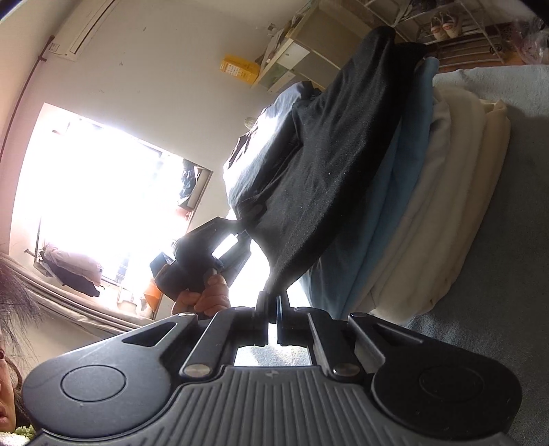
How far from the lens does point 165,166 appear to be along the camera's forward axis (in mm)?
2405

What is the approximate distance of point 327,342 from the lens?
70 millimetres

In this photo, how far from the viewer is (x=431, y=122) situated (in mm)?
140

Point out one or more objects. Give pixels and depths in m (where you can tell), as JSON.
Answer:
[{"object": "folded blue garment", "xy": [387, 191], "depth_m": 0.161}, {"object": "black garment", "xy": [329, 164]}, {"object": "desk", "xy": [298, 58], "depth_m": 1.106}, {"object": "bright window", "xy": [96, 205]}, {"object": "shoe rack", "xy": [456, 31]}]

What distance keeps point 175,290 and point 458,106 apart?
368 mm

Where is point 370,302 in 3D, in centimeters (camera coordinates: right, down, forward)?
(7.6, 5.1, 18.6)

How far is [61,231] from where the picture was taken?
210.3 centimetres

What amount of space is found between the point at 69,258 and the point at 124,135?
134.6 cm

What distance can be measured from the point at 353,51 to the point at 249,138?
99.4 centimetres

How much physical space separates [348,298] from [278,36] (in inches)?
67.43

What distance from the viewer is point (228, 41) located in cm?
153.5

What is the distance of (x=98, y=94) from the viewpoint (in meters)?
1.416

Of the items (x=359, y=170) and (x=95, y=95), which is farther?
(x=95, y=95)

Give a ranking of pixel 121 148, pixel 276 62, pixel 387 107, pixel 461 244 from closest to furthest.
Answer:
pixel 387 107 < pixel 461 244 < pixel 276 62 < pixel 121 148

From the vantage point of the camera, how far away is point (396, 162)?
0.510ft

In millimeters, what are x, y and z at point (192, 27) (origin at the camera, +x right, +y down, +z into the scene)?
(-625, -1628, 1431)

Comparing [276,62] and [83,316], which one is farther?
[83,316]

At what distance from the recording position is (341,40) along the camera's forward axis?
3.350ft
